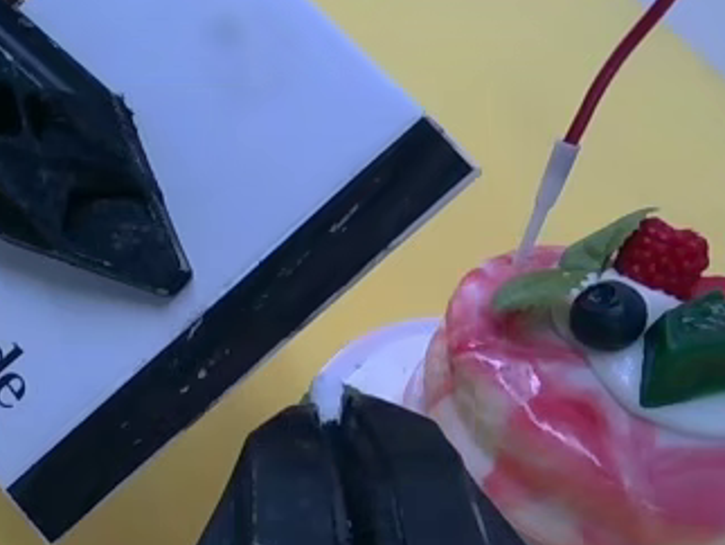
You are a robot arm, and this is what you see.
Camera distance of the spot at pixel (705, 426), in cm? Maybe 17.8 centimeters.
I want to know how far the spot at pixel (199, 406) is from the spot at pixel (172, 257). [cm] It comes to 2.2 centimeters.
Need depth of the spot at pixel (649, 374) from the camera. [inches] Maybe 7.0 inches.
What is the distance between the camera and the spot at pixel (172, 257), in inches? About 5.0 inches.
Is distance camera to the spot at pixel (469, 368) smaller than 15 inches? Yes.
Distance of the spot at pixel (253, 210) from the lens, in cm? 13.1 centimeters.
